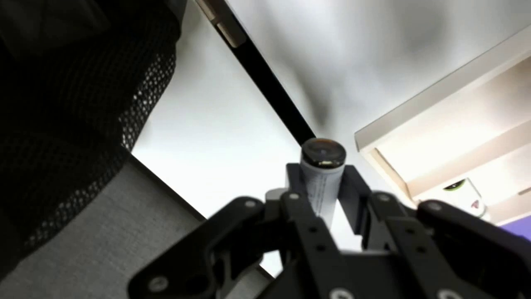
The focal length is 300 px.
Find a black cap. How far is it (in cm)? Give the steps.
Pixel: (323, 152)
Edge pixels: (301, 153), (346, 153)
Size in the image = 346 − 301 = 45 px
Physical size ≈ 2.4 cm
Distance from the camera = focal length × physical size / size in the image = 300 × 2.4 / 45 = 16.0 cm
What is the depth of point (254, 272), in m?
0.48
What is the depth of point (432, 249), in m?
0.09
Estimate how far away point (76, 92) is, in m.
0.14
